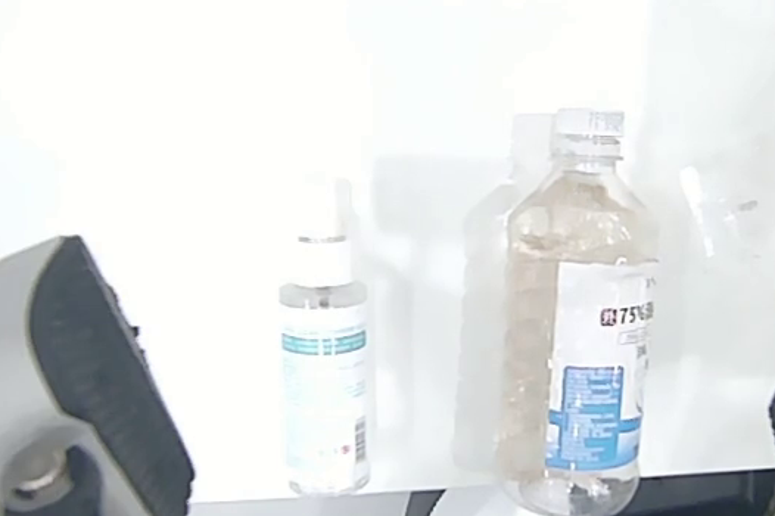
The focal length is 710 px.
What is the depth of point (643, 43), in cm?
33.8
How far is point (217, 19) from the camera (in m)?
0.304
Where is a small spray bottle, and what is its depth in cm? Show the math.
Position in the image: (323, 304)
Edges: (320, 180), (330, 492)
Size in the image = sqrt((330 - 320)^2 + (492 - 180)^2) = 312 px
Actual size ≈ 14.0 cm
Distance = focal length * actual size / size in the image = 710 * 14.0 / 312 = 31.9 cm
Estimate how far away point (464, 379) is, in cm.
35.4
